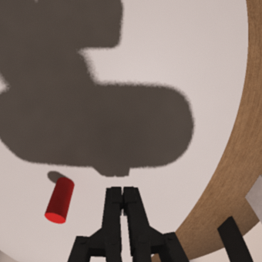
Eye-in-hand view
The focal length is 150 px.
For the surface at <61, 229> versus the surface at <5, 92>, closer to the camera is the surface at <5, 92>.
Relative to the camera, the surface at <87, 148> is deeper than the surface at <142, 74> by 0.02 m.
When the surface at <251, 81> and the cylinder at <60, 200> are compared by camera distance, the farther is the surface at <251, 81>.
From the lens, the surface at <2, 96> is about 0.08 m away.
